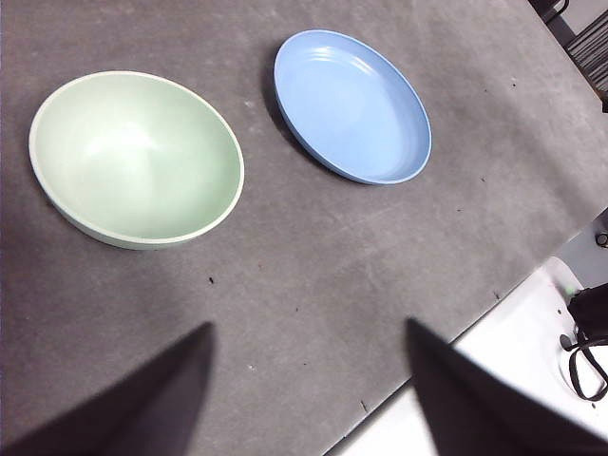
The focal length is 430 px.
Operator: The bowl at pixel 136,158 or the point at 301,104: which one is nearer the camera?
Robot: It looks like the bowl at pixel 136,158 is nearer.
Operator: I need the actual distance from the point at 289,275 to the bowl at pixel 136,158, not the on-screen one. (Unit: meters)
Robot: Estimated: 0.154 m.
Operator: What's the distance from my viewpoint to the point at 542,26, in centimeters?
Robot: That's 89.1 cm.
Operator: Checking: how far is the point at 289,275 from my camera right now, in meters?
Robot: 0.367 m from the camera.
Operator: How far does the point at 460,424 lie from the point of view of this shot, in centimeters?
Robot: Depth: 8.6 cm.
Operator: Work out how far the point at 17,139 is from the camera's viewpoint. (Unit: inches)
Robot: Looks like 12.2 in.
